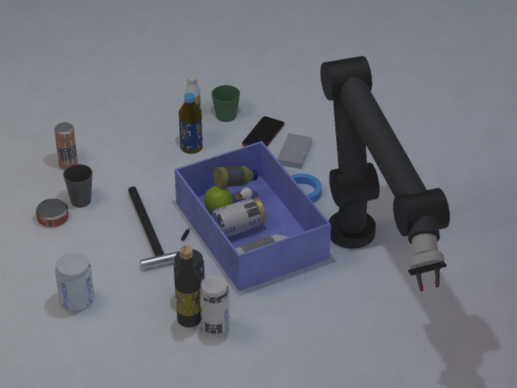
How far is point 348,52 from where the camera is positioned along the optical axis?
425.4cm

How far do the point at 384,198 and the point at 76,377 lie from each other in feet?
3.30

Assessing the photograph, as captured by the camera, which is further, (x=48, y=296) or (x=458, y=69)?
(x=458, y=69)

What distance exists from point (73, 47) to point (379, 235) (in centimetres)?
124.9

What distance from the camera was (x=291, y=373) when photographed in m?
3.25

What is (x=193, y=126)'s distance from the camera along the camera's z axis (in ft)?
12.51

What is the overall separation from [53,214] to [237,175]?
49.4cm

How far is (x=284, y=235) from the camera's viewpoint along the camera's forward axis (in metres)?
3.61

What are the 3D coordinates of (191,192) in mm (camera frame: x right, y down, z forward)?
(-175, -3, 3569)

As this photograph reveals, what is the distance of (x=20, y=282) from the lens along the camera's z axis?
348.2 cm

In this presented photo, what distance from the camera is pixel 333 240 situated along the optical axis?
11.761ft

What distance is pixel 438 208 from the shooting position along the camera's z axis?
123.80 inches

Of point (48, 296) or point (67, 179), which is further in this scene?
point (67, 179)

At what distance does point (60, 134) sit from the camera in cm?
373.5

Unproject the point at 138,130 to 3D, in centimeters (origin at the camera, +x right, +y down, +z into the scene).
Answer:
(-34.5, -18.2, 395.8)

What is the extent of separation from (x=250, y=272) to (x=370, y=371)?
0.41 m
